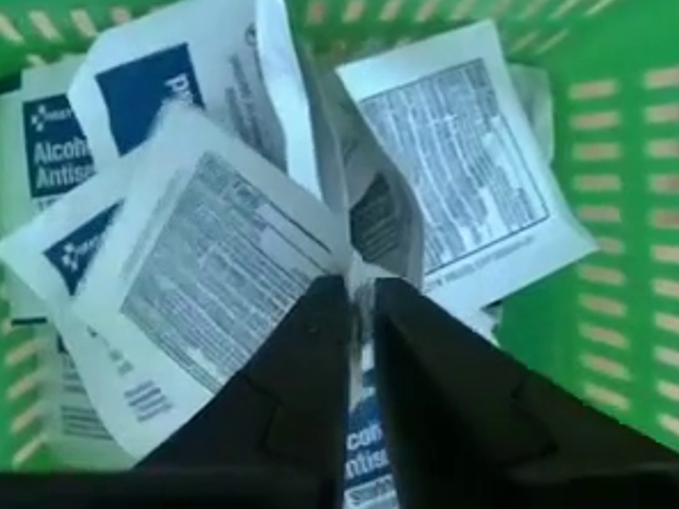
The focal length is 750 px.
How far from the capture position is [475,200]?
0.439ft

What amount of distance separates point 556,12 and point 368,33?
1.45 inches

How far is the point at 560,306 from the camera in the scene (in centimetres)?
18.5

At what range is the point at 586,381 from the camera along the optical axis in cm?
18.2

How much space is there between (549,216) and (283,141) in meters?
0.05

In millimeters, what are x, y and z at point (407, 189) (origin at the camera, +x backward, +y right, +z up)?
(-125, 11, 11)

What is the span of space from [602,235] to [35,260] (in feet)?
0.39

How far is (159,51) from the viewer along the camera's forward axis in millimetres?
120

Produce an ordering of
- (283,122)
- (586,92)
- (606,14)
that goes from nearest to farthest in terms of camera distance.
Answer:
(283,122) → (606,14) → (586,92)

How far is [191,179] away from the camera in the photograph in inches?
4.66

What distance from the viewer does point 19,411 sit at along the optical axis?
157mm

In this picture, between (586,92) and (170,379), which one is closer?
(170,379)

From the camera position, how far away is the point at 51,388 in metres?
0.16

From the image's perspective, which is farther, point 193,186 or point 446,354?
point 193,186

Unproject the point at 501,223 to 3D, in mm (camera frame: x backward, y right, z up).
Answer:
(-135, 29, 6)

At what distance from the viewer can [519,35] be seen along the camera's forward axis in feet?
0.51

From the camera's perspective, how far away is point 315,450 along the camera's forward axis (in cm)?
6.2

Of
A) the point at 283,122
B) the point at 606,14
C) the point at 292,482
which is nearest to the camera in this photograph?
the point at 292,482

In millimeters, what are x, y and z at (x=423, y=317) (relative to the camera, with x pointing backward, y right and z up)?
(-92, 10, -7)

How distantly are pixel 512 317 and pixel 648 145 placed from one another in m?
0.06

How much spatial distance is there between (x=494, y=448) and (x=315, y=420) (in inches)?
0.60

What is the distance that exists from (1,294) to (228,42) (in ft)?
0.24
